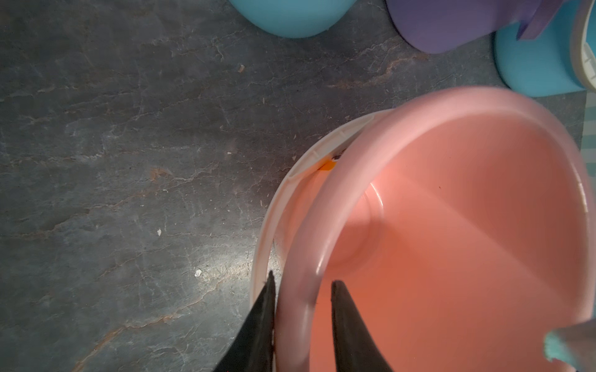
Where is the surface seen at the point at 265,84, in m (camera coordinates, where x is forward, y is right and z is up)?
(0.245, -0.040, 0.107)

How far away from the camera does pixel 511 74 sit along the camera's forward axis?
343mm

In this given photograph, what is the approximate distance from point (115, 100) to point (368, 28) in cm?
30.9

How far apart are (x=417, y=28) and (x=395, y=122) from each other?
28.3 centimetres

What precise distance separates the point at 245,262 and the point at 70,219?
174 mm

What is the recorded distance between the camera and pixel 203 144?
23.0 centimetres

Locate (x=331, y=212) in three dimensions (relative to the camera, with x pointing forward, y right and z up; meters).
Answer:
(0.075, 0.011, -0.011)

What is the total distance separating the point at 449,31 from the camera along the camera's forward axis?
0.841ft

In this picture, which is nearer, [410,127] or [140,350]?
[410,127]

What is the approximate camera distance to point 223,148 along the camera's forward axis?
236mm

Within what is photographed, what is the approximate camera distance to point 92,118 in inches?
7.83

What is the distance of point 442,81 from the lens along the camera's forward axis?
0.325m

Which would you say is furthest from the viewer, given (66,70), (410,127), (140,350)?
(140,350)

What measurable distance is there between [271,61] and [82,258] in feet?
0.905

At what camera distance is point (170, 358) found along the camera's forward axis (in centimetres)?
23.5

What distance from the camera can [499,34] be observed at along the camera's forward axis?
0.335 meters

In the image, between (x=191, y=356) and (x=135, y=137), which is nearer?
(x=135, y=137)
